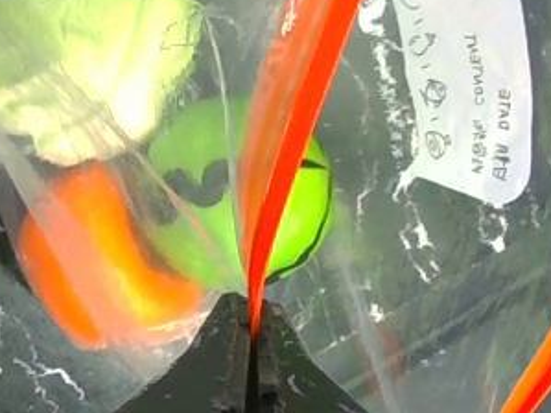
The camera defines the axes x right, y up, z backward. What's the position of the orange ball relative to it in meters?
(-0.071, -0.027, -0.293)
